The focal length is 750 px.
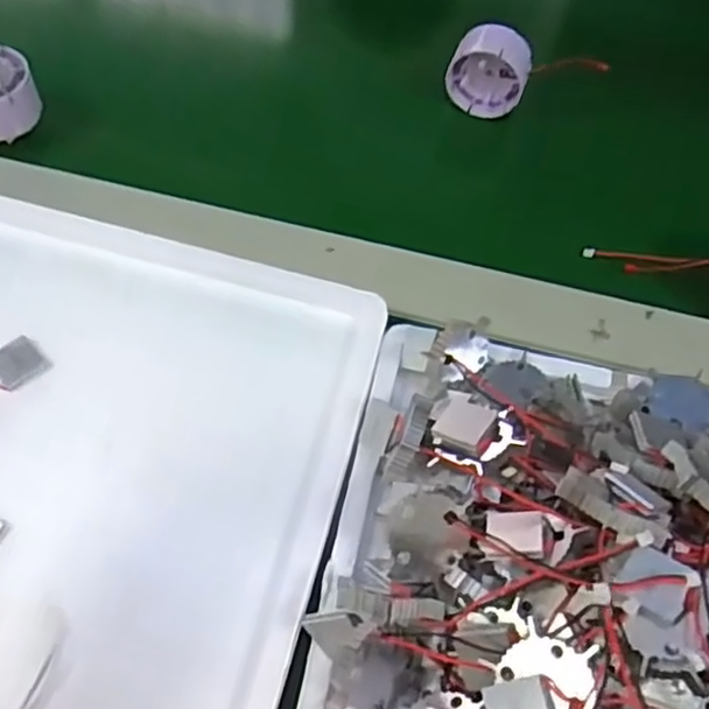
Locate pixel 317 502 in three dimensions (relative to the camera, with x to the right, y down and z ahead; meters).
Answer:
(-0.015, 0.061, 0.313)

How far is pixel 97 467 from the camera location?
32.7 centimetres

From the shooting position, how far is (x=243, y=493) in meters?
0.327

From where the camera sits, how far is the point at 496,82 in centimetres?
45.4

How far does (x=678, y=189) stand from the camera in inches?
25.16

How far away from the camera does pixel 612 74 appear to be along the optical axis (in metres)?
0.657

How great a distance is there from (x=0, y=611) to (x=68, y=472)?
6.0 centimetres

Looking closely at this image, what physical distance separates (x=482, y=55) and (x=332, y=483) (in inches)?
10.76

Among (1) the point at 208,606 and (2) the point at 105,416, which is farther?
(2) the point at 105,416

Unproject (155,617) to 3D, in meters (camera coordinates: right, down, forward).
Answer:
(-0.079, 0.105, 0.300)

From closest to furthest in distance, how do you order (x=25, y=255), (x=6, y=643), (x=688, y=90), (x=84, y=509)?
(x=6, y=643), (x=84, y=509), (x=25, y=255), (x=688, y=90)

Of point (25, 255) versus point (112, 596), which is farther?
point (25, 255)

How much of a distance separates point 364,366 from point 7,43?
0.275m

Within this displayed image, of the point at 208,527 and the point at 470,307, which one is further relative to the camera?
the point at 470,307

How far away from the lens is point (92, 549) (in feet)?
1.019

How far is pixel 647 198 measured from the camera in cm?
65.3

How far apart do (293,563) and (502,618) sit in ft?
0.283

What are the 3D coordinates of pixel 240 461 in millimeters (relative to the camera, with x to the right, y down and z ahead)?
(-51, 48, 336)

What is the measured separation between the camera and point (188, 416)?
34.7cm

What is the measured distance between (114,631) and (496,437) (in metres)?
0.169

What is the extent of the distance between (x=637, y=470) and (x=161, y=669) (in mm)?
198

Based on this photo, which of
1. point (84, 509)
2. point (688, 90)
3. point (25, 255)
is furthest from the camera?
point (688, 90)

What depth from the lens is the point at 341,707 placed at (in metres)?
0.277
